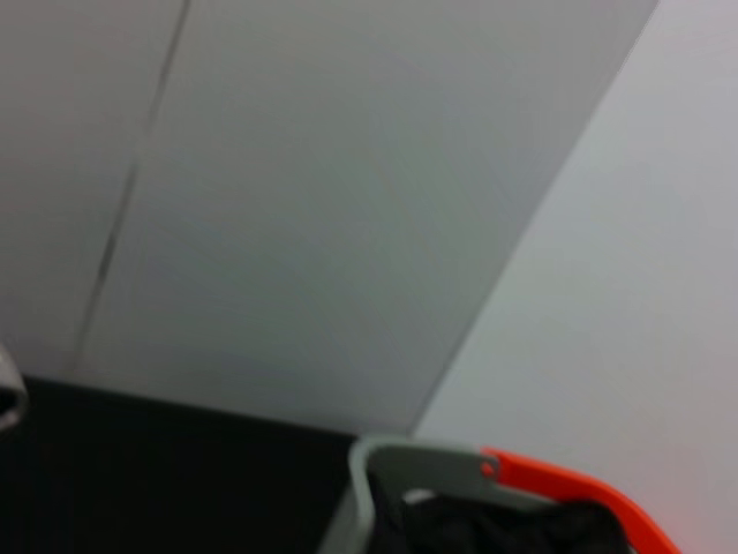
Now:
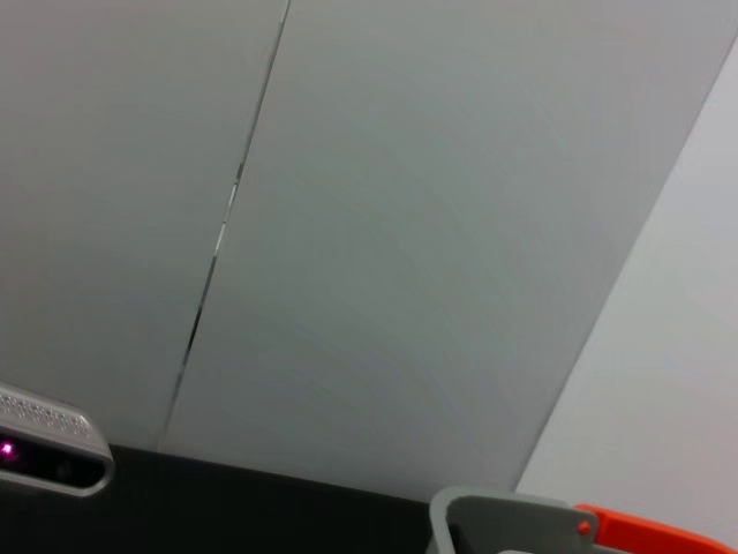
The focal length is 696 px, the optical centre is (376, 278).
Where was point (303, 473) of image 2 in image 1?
[219, 405]
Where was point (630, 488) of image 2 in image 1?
[526, 424]
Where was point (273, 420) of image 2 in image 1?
[191, 354]
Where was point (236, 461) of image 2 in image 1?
[152, 393]
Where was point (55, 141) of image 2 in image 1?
out of view
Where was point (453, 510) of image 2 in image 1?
[372, 461]
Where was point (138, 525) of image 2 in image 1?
[52, 459]
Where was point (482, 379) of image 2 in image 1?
[398, 318]
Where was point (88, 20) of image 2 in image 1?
out of view
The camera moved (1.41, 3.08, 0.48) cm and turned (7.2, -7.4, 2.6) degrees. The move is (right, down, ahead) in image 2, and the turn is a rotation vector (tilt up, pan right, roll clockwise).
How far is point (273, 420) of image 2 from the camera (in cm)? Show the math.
In image 1: (191, 354)
Lens distortion: small
With the camera's turn undone = (191, 354) rotated by (-7.2, 7.4, -2.6) degrees = (287, 448)
Disparity in y = 448 − 420 = 28 px
Pixels from centre = 448 − 278 = 170 px
Depth = (focal length × move down − pixels from centre × move ahead) / disparity = (696 × 3.08 − 170 × 0.48) / 28 = (2143.68 − 81.6) / 28 = 2062.08 / 28 = 73.6 cm
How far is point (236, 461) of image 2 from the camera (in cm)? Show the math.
In image 1: (152, 393)
Lens distortion: small
With the camera's turn undone = (152, 393) rotated by (-7.2, 7.4, -2.6) degrees = (250, 488)
Disparity in y = 488 − 461 = 27 px
Pixels from centre = 488 − 278 = 210 px
Depth = (focal length × move down − pixels from centre × move ahead) / disparity = (696 × 3.08 − 210 × 0.48) / 27 = (2143.68 − 100.8) / 27 = 2042.88 / 27 = 75.7 cm
